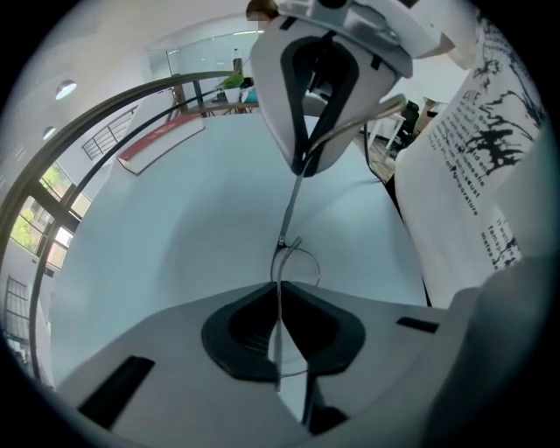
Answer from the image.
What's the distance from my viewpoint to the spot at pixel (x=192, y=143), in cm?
31.4
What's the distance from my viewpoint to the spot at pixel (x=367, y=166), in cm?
26.1
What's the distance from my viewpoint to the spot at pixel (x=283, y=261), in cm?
14.1
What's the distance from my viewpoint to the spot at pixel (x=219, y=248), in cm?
15.2
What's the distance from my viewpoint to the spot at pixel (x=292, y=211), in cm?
18.2
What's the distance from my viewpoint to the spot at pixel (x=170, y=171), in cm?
24.0
